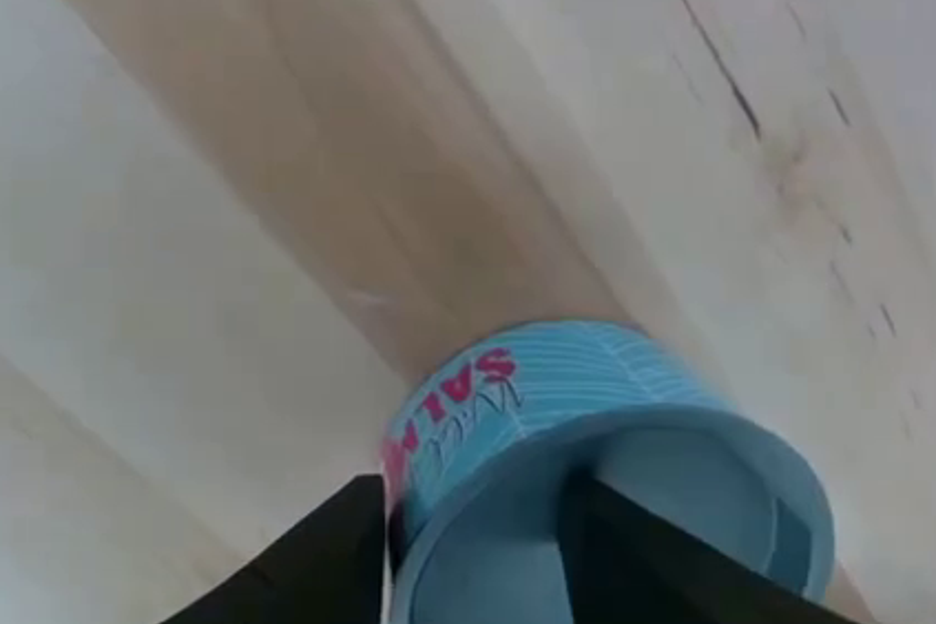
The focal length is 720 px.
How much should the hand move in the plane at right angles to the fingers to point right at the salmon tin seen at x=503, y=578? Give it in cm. Right by 0.4 centimetres / down by 1.0 centimetres
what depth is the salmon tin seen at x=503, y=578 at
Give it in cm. About 11.1 centimetres
